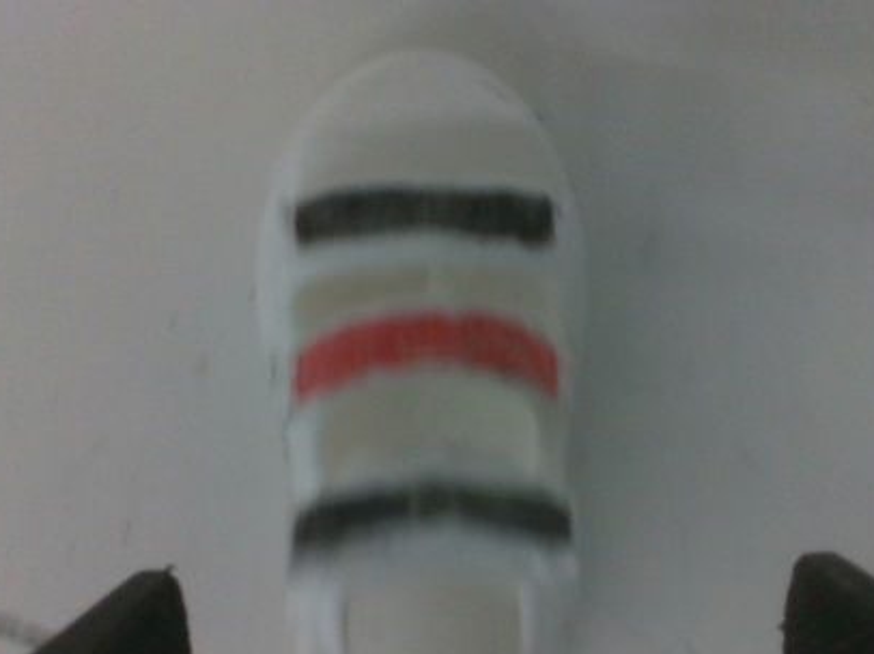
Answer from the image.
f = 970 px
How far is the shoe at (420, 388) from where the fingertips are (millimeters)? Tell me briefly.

Close to 43 mm.

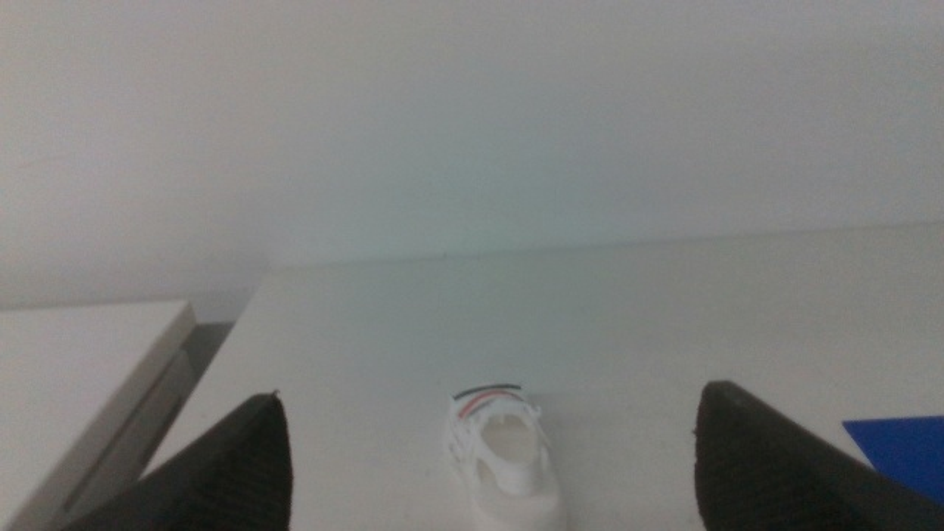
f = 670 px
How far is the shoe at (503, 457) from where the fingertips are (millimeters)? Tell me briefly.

Close to 234 mm.

